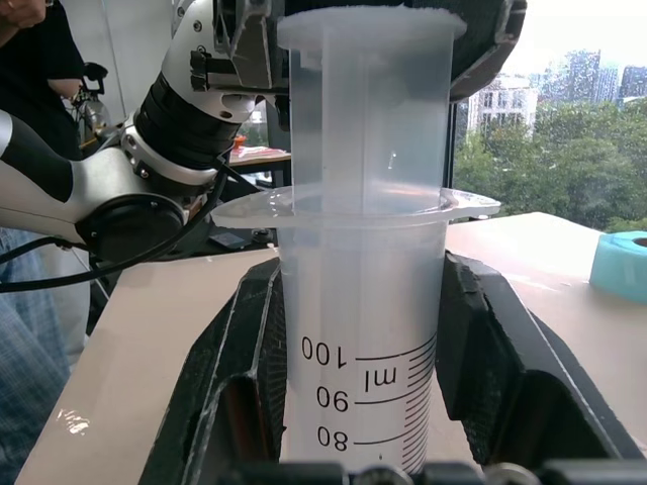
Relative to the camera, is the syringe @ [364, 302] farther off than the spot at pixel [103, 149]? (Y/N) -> N
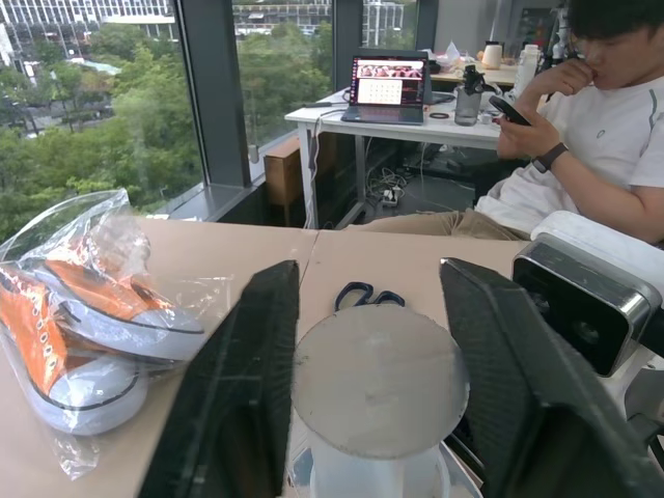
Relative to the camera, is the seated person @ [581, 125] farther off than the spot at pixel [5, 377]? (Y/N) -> Y
